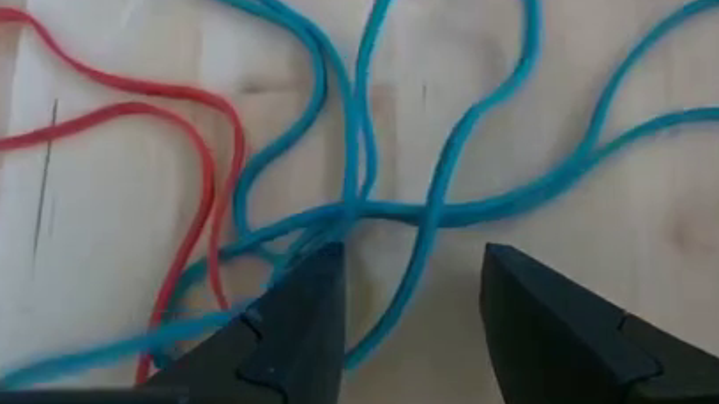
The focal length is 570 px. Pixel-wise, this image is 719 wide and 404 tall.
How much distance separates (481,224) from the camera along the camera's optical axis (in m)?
0.111

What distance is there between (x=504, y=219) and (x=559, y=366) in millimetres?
39

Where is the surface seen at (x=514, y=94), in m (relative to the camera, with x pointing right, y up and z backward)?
(0.031, 0.022, -0.115)

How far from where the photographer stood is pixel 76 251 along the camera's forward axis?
0.406ft

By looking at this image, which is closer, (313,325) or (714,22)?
(313,325)

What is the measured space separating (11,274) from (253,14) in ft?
0.252

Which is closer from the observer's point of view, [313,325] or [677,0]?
[313,325]

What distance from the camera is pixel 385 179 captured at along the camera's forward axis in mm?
116

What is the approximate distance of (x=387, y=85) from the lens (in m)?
0.119

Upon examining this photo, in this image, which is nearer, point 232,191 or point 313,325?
point 313,325

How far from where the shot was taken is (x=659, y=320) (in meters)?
0.103

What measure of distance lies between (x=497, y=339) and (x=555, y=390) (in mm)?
21

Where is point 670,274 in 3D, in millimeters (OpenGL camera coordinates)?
(57, -13, -104)

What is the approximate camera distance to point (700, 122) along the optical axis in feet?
0.353

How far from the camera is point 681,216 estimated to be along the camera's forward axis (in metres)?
0.105

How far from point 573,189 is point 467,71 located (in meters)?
0.032

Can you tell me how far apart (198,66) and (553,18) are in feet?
0.252

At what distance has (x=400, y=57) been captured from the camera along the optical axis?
12.0 centimetres

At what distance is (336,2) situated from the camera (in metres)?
0.125

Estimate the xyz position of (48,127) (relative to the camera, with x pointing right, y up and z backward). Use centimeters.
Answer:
(-7.0, 1.7, -13.0)

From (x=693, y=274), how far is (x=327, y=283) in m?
0.067
